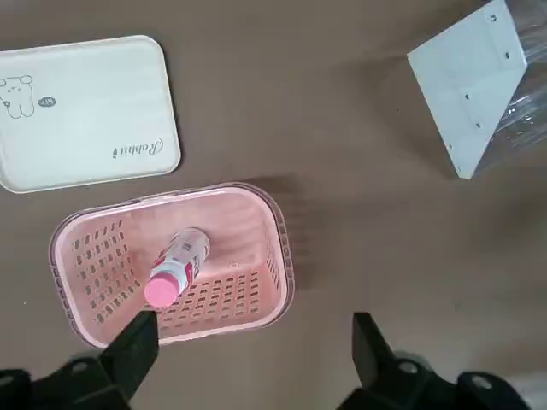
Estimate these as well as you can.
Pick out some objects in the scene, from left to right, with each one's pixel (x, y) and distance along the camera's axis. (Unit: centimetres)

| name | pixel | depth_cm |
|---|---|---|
| white plastic lid | [91, 112] | 54.1 |
| pink plastic basket | [101, 259] | 49.6 |
| white bottle | [179, 264] | 42.9 |

